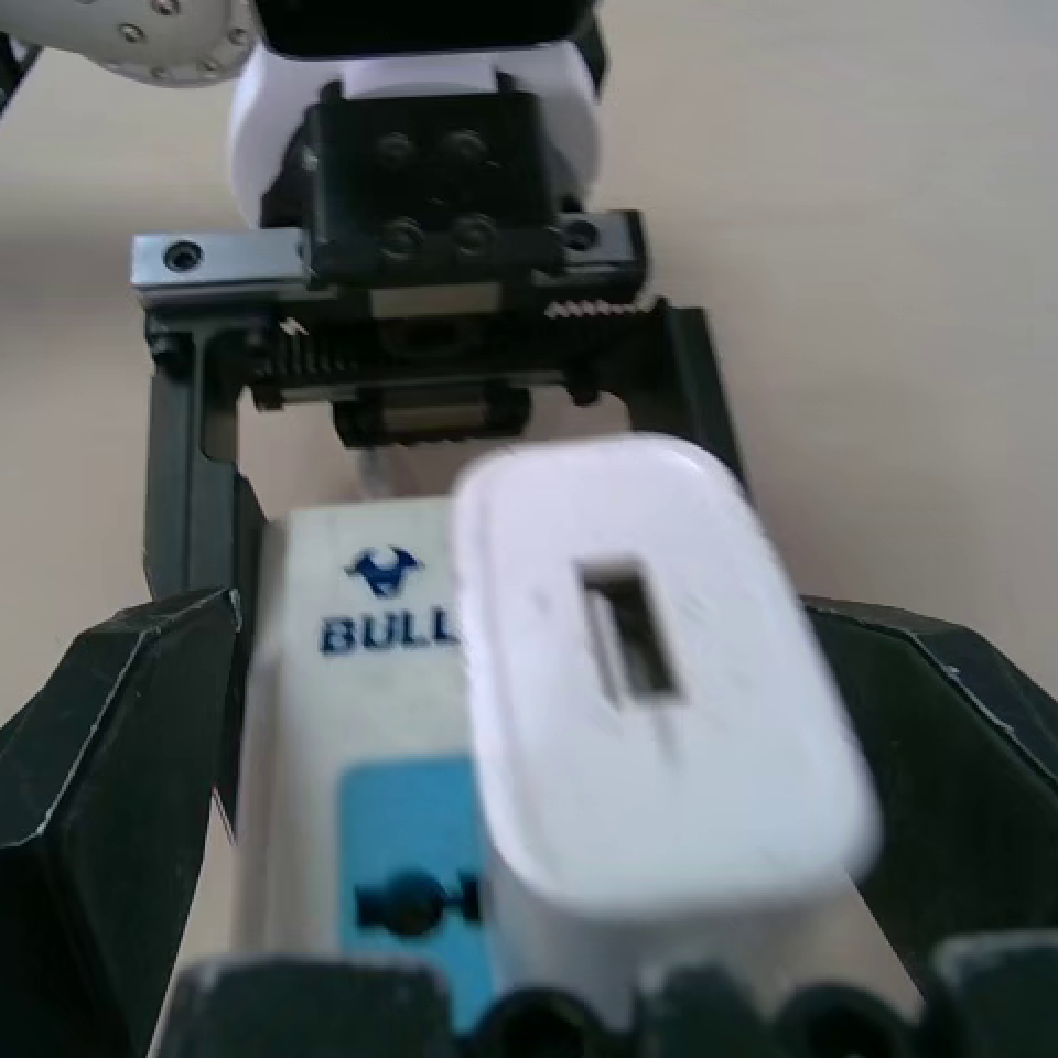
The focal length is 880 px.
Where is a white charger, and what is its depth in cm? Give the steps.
Location: (675, 792)
Endpoints: (472, 743), (843, 710)
Apparent span = √((843 - 472)² + (743 - 710)²) = 372 px
Actual span ≈ 3.0 cm
Distance from the camera = focal length × actual span / apparent span = 880 × 3.0 / 372 = 7.1 cm
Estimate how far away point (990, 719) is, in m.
0.068
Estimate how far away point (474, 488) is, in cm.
8.5
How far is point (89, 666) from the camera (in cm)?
7.3
